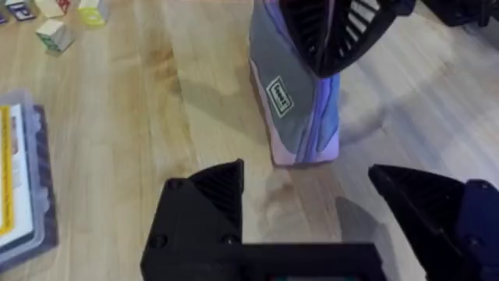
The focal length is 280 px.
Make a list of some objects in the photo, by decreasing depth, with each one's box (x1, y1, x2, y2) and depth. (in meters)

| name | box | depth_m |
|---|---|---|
| wooden alphabet block | [36, 19, 74, 53] | 0.406 |
| clear plastic case | [0, 90, 58, 272] | 0.254 |

